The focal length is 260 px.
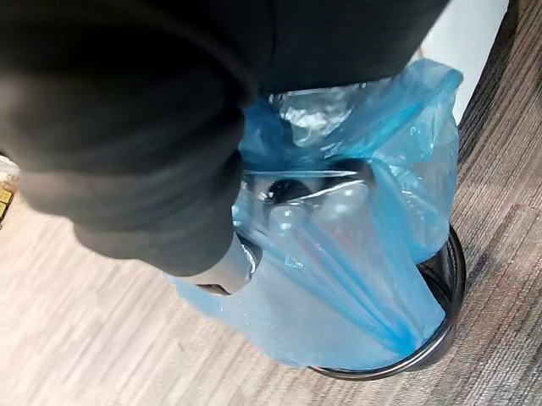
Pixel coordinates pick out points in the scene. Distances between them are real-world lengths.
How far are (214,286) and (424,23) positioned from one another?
0.112 metres

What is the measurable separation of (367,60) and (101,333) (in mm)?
1142

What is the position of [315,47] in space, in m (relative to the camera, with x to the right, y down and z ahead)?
(0.011, -0.036, 0.056)

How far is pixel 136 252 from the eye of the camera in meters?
0.076

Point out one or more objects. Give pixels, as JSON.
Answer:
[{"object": "bag", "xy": [356, 278]}, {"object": "bin", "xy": [449, 278]}]

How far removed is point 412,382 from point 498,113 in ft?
1.660

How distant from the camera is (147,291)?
2.833 feet

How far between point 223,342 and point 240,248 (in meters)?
0.617

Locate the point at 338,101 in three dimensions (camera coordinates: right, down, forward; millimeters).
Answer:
(29, -45, 103)

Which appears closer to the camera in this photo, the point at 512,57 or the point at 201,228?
the point at 201,228

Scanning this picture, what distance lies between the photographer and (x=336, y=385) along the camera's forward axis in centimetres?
47.8

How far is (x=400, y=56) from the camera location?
7.1cm

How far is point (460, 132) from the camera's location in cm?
50.0

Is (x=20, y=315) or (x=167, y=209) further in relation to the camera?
(x=20, y=315)

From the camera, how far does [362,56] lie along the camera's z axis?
6.4 cm

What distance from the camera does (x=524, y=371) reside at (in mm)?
343

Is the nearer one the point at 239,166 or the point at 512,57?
the point at 239,166

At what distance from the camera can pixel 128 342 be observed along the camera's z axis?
82.1 cm
